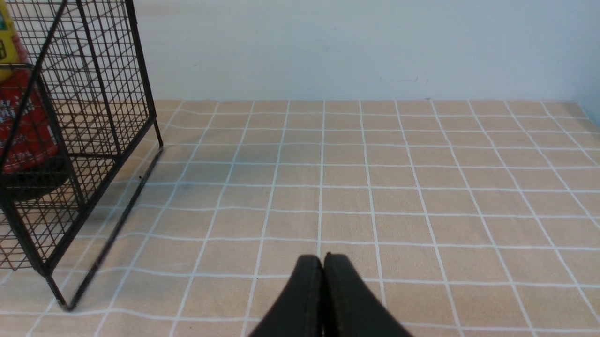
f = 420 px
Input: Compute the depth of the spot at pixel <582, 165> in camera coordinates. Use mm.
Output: approximately 456 mm
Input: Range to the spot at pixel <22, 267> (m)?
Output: approximately 0.337 m
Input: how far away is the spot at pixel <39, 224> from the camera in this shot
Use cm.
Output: approximately 37.3 cm
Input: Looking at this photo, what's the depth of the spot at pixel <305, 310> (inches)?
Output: approximately 3.3 in
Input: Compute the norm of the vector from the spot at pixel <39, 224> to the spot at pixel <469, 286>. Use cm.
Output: approximately 36.2 cm
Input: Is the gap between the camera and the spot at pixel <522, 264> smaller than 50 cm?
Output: yes
